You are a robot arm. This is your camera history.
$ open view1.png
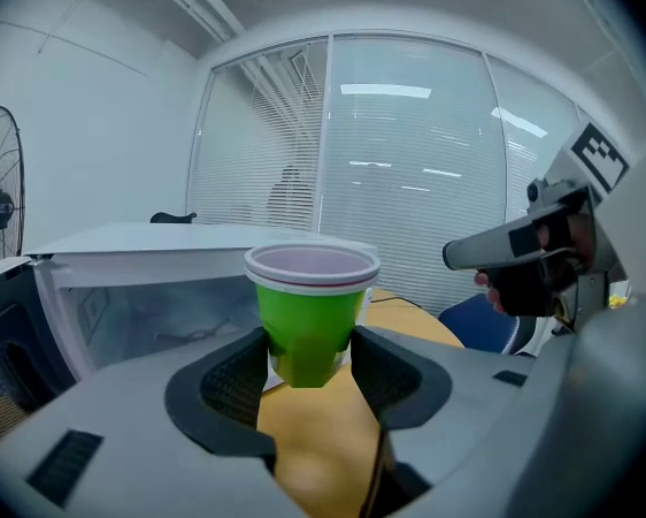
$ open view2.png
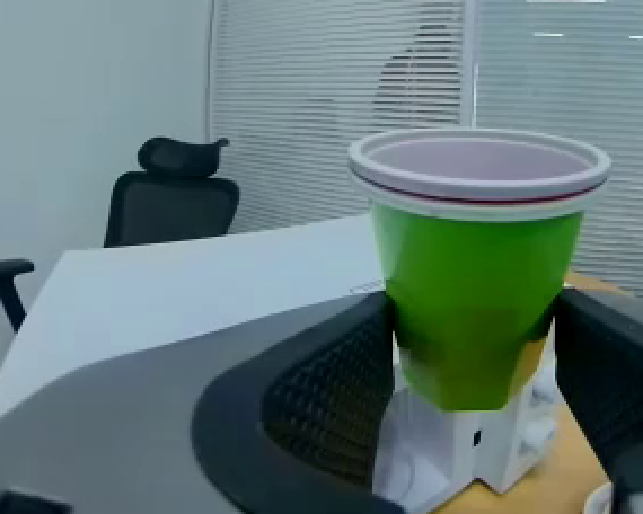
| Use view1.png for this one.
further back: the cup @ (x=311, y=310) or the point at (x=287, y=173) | the point at (x=287, y=173) |
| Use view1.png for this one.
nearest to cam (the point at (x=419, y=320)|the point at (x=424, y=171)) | the point at (x=419, y=320) |
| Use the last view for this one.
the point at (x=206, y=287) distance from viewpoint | 352 millimetres |
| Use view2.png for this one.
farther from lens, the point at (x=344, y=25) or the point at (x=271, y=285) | the point at (x=344, y=25) |
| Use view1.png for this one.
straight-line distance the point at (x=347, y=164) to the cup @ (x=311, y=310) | 986 millimetres |
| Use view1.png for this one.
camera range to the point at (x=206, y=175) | 1101 millimetres |
